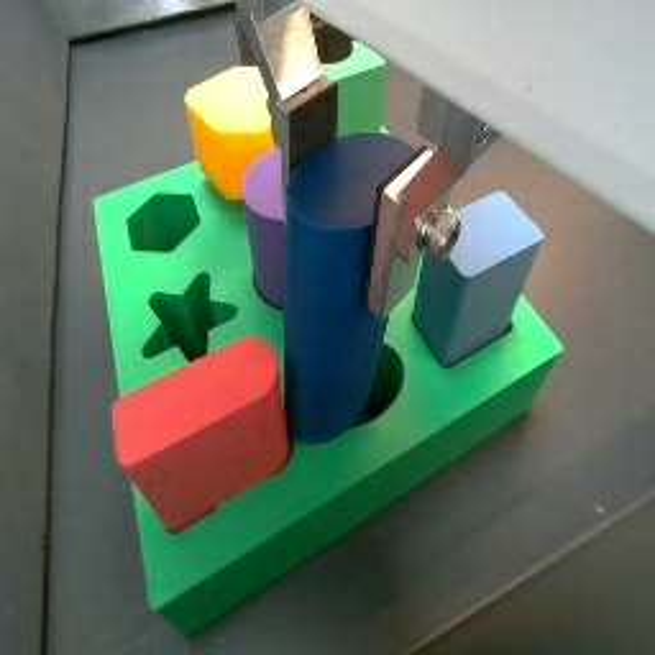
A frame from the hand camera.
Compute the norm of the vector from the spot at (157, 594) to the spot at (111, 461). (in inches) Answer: Looks like 4.1 in.
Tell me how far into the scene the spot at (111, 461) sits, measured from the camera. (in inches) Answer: 9.8 in, roughly.
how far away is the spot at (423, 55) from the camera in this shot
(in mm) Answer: It's roughly 74 mm from the lens.
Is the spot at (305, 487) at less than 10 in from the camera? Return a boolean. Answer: true
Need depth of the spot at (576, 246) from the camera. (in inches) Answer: The camera is 13.1 in from the spot at (576, 246).
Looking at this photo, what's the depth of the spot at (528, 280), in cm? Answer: About 31.7 cm from the camera.
